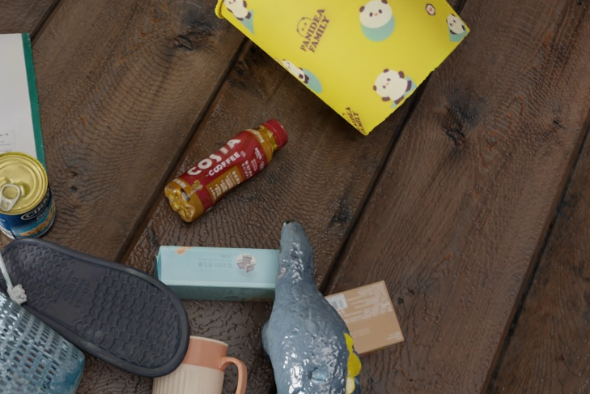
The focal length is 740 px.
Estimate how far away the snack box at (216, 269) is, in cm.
91.4
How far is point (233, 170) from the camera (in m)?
0.930
